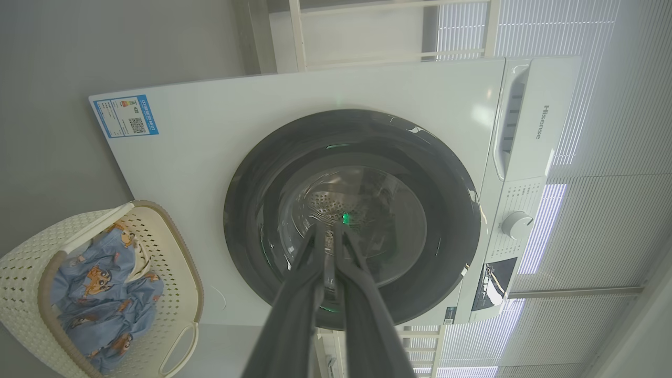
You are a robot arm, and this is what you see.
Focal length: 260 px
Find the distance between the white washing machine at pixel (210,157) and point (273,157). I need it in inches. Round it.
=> 5 inches
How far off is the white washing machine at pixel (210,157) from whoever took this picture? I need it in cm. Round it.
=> 47 centimetres
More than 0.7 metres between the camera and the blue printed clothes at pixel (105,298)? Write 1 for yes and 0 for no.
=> 0
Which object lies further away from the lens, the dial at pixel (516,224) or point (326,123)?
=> the dial at pixel (516,224)
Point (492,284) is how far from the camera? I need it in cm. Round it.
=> 59 centimetres
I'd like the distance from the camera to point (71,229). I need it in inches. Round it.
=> 14 inches
